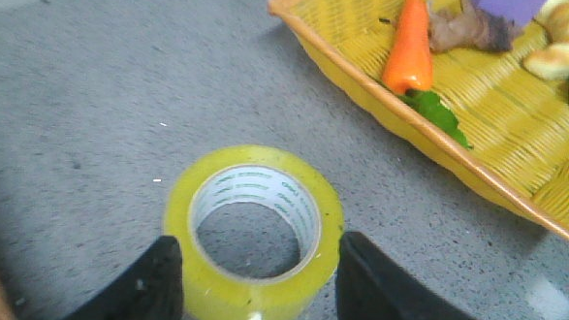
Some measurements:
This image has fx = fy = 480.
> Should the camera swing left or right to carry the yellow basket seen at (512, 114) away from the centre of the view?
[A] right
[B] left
B
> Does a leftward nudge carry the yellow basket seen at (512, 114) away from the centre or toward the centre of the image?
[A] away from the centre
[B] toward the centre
B
